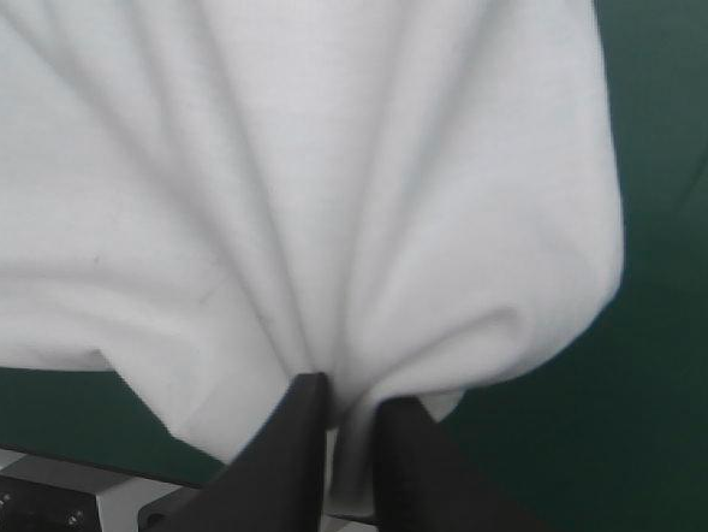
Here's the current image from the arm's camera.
Q1. The T-shirt @ <295, 182> — how far ahead of the fingertips along the approach axis? Round it. Write numbers in words.
A1. Three centimetres.

Q2. Which way, up or down in the wrist camera picture, should the jaws move so they point straight at the T-shirt @ <295, 182>?
A2. Up.

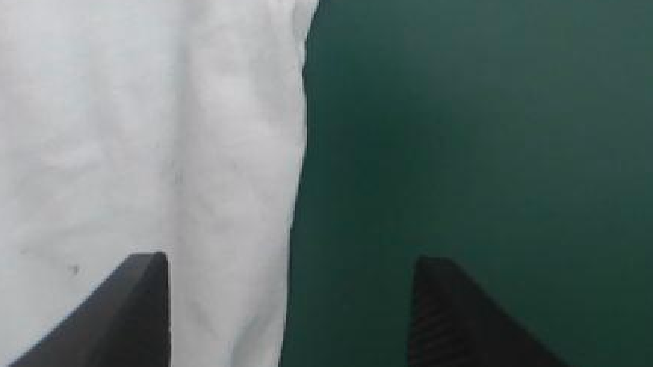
Q3. The T-shirt @ <27, 12> — how far ahead of the fingertips along the approach axis? Round it. Write numbers in words.
A3. Ten centimetres.

Q4. Which way, up or down in the wrist camera picture, should the jaws move so they point straight at the T-shirt @ <27, 12>?
A4. Up.

